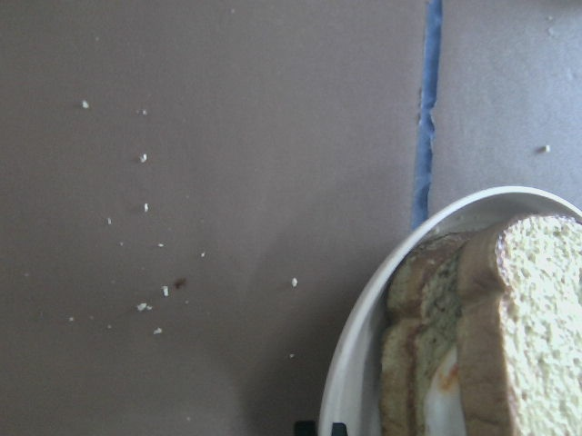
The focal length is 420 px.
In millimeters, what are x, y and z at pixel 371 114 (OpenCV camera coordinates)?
(38, -50, 199)

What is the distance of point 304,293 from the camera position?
184mm

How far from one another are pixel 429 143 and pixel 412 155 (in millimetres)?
12

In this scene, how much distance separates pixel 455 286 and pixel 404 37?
0.418ft

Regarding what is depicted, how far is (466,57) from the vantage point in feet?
0.719

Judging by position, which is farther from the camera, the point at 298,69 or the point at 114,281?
the point at 298,69

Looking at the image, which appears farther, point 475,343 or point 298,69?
point 298,69

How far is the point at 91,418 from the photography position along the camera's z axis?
15.5 centimetres

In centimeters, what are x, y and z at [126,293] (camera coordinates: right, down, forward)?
(-6.2, 2.8, 16.0)

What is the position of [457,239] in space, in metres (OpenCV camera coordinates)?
(0.064, 0.007, 0.164)

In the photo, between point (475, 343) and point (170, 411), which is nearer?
point (475, 343)

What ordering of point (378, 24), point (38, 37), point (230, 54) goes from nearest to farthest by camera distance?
point (38, 37) < point (230, 54) < point (378, 24)

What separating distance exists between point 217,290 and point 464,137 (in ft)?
0.475

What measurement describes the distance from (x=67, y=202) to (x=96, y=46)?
0.060m

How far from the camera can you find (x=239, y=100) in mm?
178

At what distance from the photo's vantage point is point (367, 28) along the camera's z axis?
0.200 meters

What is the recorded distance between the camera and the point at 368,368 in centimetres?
16.9

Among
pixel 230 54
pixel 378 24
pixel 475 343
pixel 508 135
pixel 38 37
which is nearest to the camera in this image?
pixel 475 343

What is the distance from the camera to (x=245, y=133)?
178 mm

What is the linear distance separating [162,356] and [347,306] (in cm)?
8.1

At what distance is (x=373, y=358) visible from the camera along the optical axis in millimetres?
170

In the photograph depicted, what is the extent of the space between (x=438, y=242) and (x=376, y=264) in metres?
0.036

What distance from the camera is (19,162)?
15.0 centimetres
